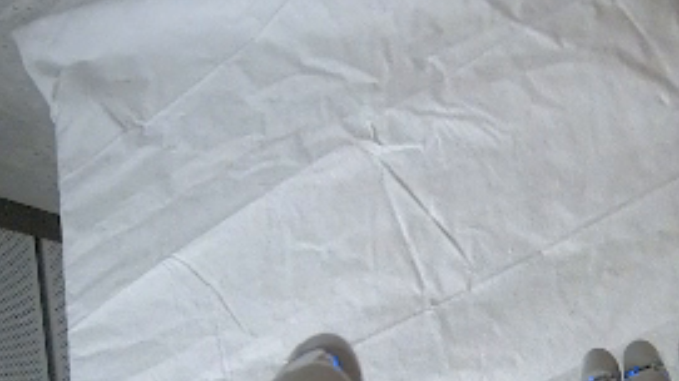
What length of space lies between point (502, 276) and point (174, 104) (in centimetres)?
51.5

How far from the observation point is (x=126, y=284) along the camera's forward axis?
2.620ft

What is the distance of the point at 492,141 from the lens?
1.893 ft

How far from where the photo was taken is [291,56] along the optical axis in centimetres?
76.6

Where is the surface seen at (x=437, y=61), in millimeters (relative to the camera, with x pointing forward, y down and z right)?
(634, -127, 109)

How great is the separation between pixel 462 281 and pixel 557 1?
28.2 cm

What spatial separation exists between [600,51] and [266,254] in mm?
417

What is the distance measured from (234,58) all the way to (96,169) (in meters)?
0.249

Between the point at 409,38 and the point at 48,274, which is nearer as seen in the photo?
the point at 409,38

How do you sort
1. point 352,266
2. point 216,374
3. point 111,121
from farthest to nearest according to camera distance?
point 111,121 > point 216,374 > point 352,266

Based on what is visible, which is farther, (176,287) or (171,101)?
(171,101)

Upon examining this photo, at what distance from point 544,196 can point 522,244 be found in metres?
0.050

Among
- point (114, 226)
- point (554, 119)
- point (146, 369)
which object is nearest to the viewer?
point (554, 119)

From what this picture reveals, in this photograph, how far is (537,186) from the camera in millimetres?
542

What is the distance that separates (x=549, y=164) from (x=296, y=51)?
13.89 inches

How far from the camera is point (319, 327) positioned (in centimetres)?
62.3

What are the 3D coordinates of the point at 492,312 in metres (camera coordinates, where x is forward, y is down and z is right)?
(0.524, 0.106, 0.146)

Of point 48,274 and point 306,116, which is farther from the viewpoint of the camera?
point 48,274

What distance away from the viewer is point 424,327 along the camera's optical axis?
21.94 inches

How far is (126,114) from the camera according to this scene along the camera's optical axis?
913 millimetres

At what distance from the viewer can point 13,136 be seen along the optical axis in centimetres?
154.1

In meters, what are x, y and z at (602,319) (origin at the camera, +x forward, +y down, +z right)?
(0.461, 0.103, 0.236)

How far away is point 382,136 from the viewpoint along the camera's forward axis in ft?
2.118
